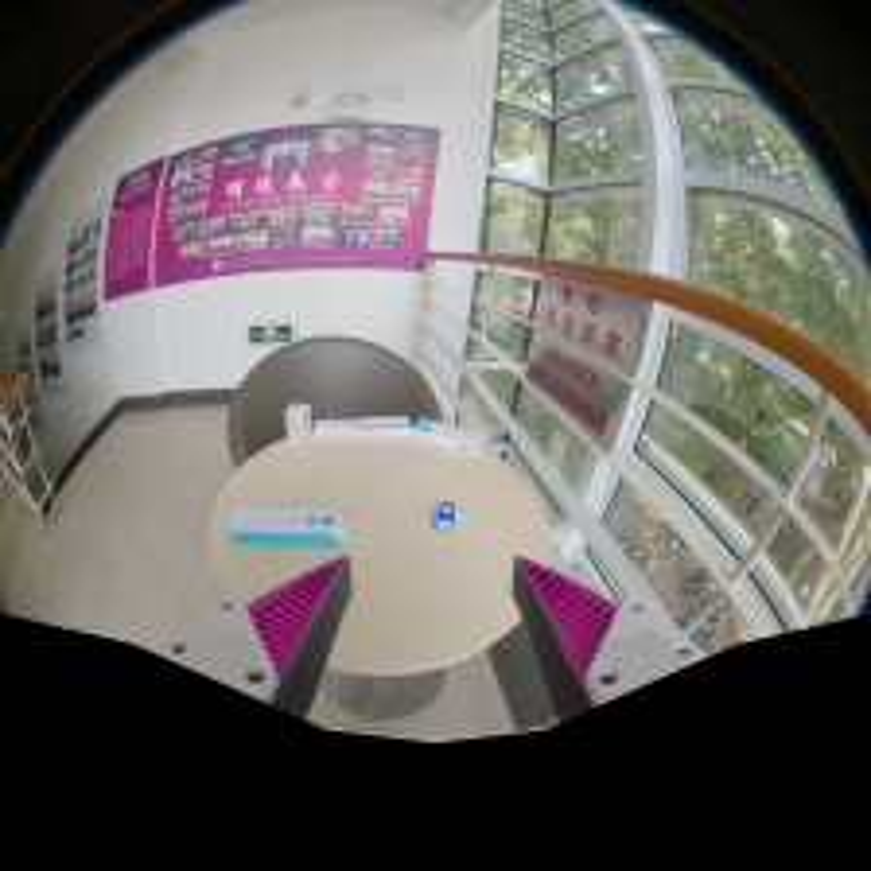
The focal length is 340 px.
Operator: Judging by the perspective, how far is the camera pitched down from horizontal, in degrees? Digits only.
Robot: 29
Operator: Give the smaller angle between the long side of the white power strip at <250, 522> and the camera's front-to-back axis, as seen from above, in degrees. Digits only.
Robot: 76
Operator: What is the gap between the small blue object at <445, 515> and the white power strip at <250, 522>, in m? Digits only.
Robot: 0.14
